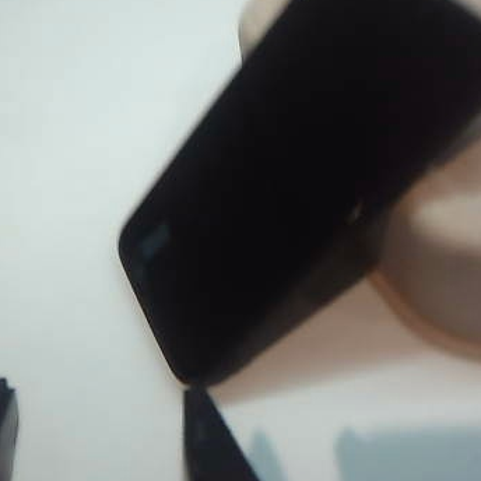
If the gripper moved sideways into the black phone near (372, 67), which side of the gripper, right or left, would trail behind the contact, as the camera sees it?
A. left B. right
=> A
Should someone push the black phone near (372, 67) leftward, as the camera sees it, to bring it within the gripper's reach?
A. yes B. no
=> A
